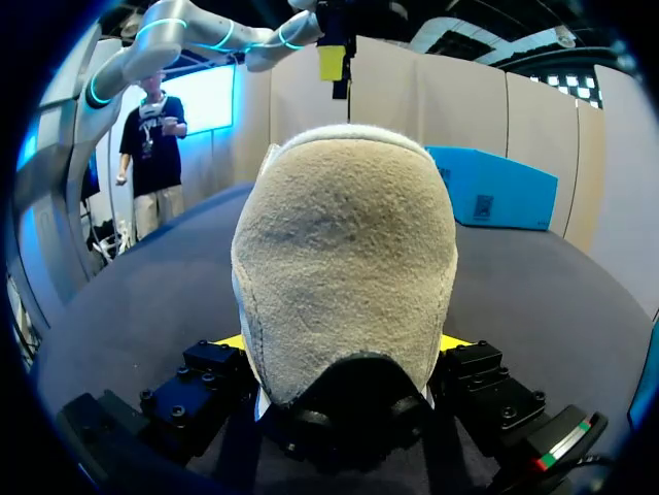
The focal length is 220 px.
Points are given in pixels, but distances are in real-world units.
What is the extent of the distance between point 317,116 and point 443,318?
183.0 cm

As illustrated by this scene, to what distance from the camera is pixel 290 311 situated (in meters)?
0.061

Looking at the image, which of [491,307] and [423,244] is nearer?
[423,244]

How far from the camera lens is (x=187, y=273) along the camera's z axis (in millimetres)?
205

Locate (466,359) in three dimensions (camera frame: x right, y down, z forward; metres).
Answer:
(0.045, 0.039, 0.063)

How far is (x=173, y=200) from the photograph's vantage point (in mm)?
1054

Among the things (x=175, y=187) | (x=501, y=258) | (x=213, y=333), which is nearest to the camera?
(x=213, y=333)

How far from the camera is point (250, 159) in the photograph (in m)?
1.744

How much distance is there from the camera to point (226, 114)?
4.772 ft

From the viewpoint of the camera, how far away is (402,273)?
0.201 ft

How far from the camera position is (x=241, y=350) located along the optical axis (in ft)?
0.257

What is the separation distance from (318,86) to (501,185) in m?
1.680

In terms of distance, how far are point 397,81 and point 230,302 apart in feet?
6.253

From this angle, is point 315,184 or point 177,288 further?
point 177,288

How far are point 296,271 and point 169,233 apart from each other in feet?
1.375

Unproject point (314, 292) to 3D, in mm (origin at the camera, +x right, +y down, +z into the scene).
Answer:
(-8, 11, 60)

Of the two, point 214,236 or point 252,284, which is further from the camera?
point 214,236

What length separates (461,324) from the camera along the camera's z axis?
147 millimetres

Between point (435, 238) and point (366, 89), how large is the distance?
180.6 cm

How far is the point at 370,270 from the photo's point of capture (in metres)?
0.060

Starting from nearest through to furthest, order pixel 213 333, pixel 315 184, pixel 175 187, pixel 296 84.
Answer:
pixel 315 184
pixel 213 333
pixel 175 187
pixel 296 84

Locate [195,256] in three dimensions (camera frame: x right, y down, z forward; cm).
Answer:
(-20.0, 0.3, 24.2)

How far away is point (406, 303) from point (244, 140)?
212.0cm
